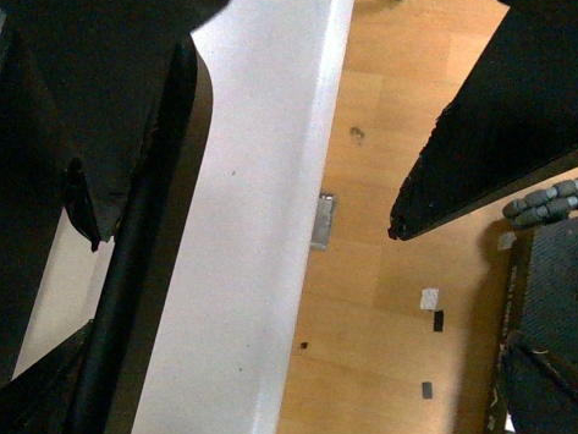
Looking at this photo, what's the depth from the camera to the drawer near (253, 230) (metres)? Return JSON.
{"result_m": 0.244}

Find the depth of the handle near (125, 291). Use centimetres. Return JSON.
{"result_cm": 8.6}

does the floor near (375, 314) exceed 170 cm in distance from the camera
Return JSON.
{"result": false}

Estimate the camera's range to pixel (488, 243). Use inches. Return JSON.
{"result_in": 36.8}

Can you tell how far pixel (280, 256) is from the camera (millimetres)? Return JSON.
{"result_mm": 239}

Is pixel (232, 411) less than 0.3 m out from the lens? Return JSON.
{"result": true}

